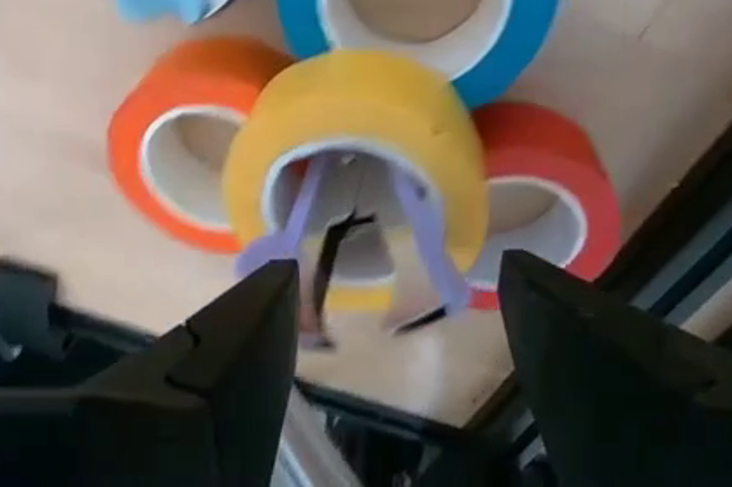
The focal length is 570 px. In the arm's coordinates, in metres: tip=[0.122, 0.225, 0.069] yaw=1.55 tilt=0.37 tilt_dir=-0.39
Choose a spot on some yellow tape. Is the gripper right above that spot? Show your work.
Yellow tape: pixel (356, 174)
Going straight down, the gripper lands at: (401, 235)
Error right in the image: about -0.011 m
Error up in the image: about 0.003 m
Image right, in the arm's axes = (cos(yaw), sin(yaw)) = (cos(1.55), sin(1.55)) = (0.021, 1.000)
Image up, in the arm's axes = (-sin(yaw), cos(yaw)) = (-1.000, 0.021)
Move = error right * image right + error up * image up = -0.011 * (0.021, 1.000) + 0.003 * (-1.000, 0.021) = (-0.003, -0.011) m
Goal = tip + move = (0.122, 0.225) + (-0.003, -0.011) = (0.119, 0.214) m
Length of the move = sqrt((-0.003)^2 + (-0.011)^2) = 0.011 m
Lined up (within 0.02 m)? 0.011 < 0.02, so yes
